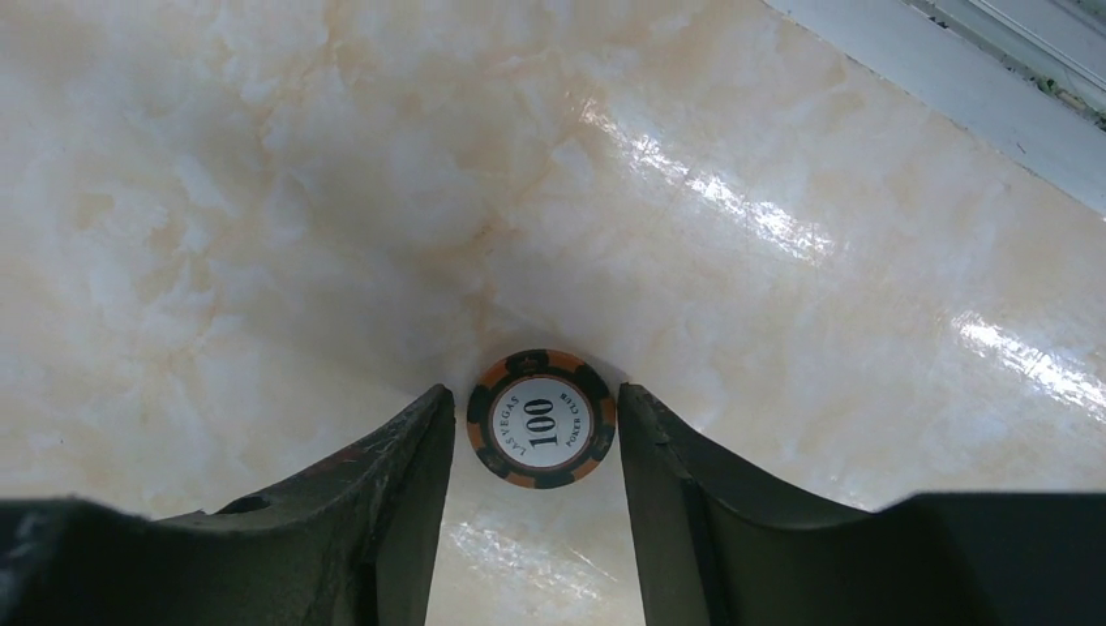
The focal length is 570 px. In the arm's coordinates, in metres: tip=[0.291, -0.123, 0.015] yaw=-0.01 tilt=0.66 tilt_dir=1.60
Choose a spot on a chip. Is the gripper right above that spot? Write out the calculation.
Chip: pixel (539, 401)
Going straight down, the gripper lands at: (538, 394)
Offset right in the image ≈ 0.000 m
Offset up in the image ≈ -0.002 m
Image right, in the arm's axes = (cos(yaw), sin(yaw)) = (cos(-0.01), sin(-0.01)) = (1.000, -0.010)
Image up, in the arm's axes = (-sin(yaw), cos(yaw)) = (0.010, 1.000)
Move = offset right · image right + offset up · image up = 0.000 · (1.000, -0.010) + (-0.002) · (0.010, 1.000) = (0.000, -0.002) m
Target = tip + move = (0.291, -0.123) + (0.000, -0.002) = (0.291, -0.125) m
Distance to move = √(0.000² + (-0.002)²) = 0.002 m
Lined up (within 0.02 m)? 0.002 < 0.02, so yes
